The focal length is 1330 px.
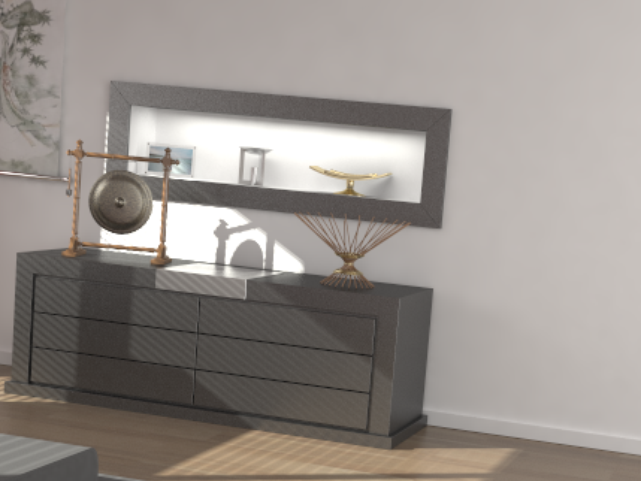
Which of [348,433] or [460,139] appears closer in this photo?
[348,433]

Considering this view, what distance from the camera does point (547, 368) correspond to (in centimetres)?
557

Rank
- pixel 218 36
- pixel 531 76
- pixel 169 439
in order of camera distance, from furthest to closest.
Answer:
pixel 218 36, pixel 531 76, pixel 169 439

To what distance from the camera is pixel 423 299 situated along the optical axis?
553 cm

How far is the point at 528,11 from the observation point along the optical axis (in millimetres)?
5536

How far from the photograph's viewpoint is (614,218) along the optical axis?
5446mm

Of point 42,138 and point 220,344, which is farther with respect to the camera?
point 42,138

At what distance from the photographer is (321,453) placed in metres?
5.09

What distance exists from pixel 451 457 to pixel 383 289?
78 centimetres

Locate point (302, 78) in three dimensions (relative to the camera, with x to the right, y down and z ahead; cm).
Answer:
(-7, -70, 589)

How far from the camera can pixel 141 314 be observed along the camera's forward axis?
5.58m

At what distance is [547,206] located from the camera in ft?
18.2

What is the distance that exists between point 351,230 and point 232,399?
0.94m

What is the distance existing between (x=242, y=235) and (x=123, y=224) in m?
0.53

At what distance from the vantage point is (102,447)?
195 inches

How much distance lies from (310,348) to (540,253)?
107 centimetres

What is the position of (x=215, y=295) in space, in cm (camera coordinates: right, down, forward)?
(-42, 22, 546)

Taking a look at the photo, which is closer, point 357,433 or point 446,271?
point 357,433

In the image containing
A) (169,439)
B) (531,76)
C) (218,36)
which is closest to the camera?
(169,439)

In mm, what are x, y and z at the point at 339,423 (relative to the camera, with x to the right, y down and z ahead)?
(78, 735, 5304)

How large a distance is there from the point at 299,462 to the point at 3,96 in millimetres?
2499

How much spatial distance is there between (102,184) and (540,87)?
6.28 feet

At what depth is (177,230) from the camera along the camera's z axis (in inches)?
241
